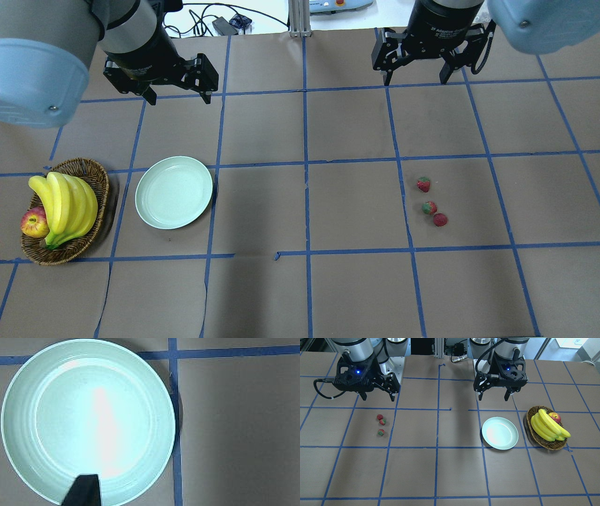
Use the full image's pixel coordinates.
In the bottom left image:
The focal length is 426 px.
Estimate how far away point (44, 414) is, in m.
0.498
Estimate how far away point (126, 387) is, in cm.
49.2
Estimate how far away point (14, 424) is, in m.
0.490
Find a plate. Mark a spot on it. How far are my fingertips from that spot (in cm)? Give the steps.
Where the fingertips would meet: pixel (227, 486), depth ≈ 15.9 cm
Plate: pixel (87, 423), depth ≈ 49.9 cm
Ahead = object depth - fingertip depth = 49.9 - 15.9 = 34.0 cm
Right of the fingertips ≈ -13.9 cm
Down from the fingertips ≈ 0.9 cm
Total distance = sqrt(ahead^2 + right^2 + down^2) = sqrt(34.0^2 + (-13.9)^2 + 0.9^2) = 36.7 cm
